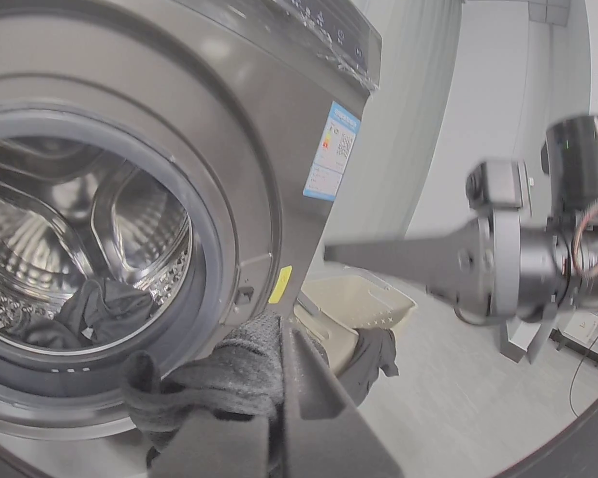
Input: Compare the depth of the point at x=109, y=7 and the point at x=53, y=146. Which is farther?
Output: The point at x=53, y=146.
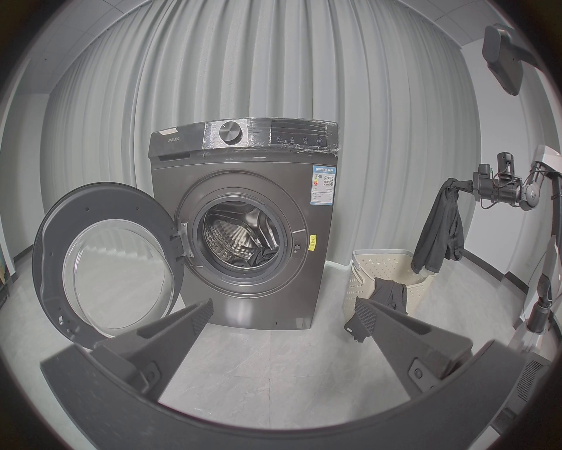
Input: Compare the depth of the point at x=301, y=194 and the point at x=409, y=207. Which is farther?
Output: The point at x=409, y=207.
